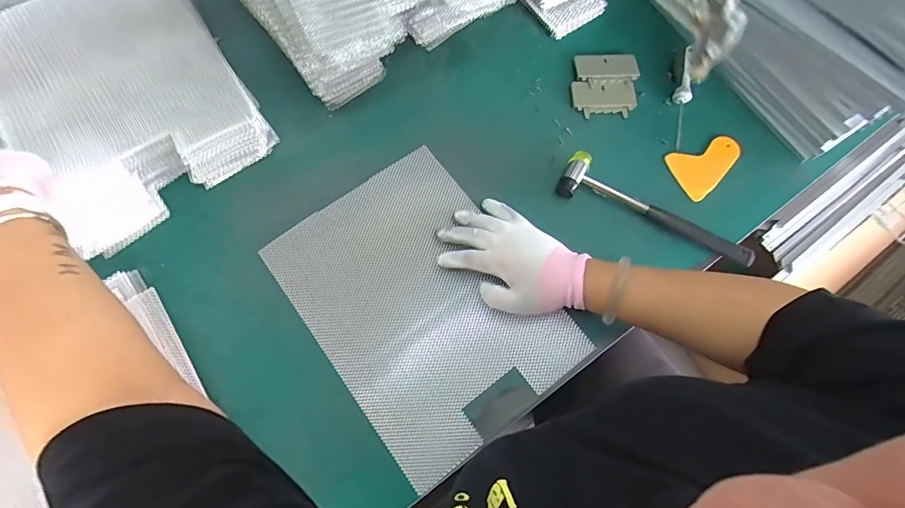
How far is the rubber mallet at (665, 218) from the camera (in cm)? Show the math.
Opposite edges: (565, 169), (753, 263)
Real size ≈ 26.4 cm
Size in pixels = √((753 - 565)² + (263 - 169)²) = 210 px
Focal length ≈ 440 px
Depth = focal length · real size / size in pixels = 440 · 26.4 / 210 = 55.3 cm
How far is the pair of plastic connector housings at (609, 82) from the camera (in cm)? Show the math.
Opposite edges: (570, 88), (634, 88)
Real size ≈ 9.0 cm
Size in pixels = 634 - 570 = 64 px
Depth = focal length · real size / size in pixels = 440 · 9.0 / 64 = 61.9 cm
